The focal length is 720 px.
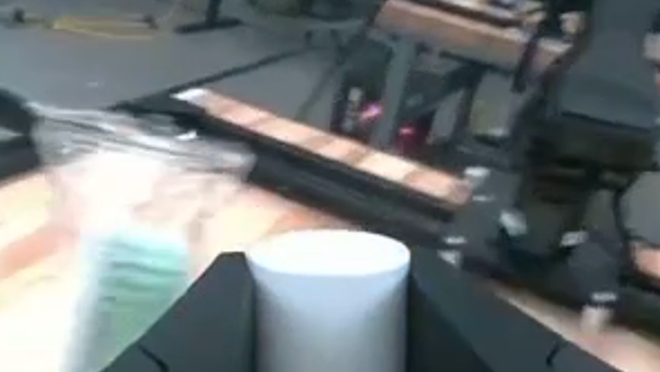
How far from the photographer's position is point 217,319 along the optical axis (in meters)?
0.080

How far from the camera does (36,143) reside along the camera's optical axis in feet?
1.813

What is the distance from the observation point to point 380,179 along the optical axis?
0.657 meters

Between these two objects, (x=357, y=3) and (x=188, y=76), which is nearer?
(x=188, y=76)

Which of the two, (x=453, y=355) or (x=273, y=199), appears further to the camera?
(x=273, y=199)

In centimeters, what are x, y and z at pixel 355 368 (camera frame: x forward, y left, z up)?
(9.6, -0.3, -2.4)

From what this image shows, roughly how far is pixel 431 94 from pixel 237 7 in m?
2.890

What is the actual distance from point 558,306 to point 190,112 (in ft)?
1.217

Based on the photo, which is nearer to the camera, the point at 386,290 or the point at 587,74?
the point at 386,290

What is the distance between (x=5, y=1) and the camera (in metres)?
4.181

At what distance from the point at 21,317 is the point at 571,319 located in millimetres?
372

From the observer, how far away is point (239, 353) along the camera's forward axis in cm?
7.6

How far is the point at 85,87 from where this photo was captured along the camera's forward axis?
319.8 cm

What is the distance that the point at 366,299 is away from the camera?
96 millimetres

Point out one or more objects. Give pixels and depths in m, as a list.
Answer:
- white cap (331,290): 0.094 m

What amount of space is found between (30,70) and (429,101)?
192.5 cm

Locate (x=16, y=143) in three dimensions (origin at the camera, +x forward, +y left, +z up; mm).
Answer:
(547, 247, 33)

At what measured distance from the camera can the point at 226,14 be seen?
5.002m
